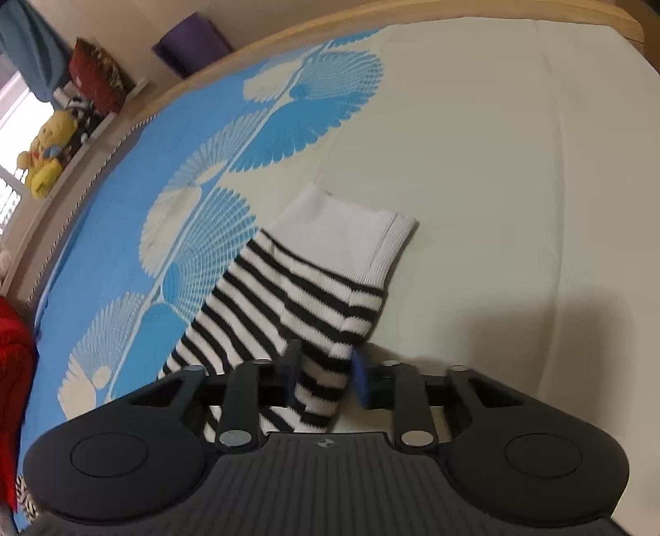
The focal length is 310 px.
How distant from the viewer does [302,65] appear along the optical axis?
0.429 m

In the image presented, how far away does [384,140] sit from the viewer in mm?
255

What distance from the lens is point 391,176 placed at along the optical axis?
0.231 meters

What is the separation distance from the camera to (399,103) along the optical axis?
27.4cm

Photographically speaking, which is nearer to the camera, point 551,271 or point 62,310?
point 551,271

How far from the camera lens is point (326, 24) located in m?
0.425

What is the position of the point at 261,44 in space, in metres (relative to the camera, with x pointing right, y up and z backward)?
(-0.143, 0.508, -0.524)

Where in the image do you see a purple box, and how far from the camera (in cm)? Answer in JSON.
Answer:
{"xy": [189, 42], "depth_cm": 79.2}

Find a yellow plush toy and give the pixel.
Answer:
[46,152]

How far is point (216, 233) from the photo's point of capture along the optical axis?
0.301 meters

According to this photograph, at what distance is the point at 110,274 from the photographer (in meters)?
0.402

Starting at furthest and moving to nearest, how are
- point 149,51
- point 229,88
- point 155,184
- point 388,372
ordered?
1. point 149,51
2. point 229,88
3. point 155,184
4. point 388,372

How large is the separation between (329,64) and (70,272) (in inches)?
27.73

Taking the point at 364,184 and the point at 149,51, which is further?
the point at 149,51

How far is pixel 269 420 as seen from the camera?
0.163m

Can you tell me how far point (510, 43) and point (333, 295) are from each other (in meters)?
0.393

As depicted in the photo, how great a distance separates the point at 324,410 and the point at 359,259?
92 millimetres

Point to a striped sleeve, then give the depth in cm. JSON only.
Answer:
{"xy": [288, 297], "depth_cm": 19.4}

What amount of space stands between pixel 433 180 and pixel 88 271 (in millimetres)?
611

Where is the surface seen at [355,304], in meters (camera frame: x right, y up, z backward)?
(0.016, -0.016, -0.176)

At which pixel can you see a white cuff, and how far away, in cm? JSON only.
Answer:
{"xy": [371, 238], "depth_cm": 19.5}
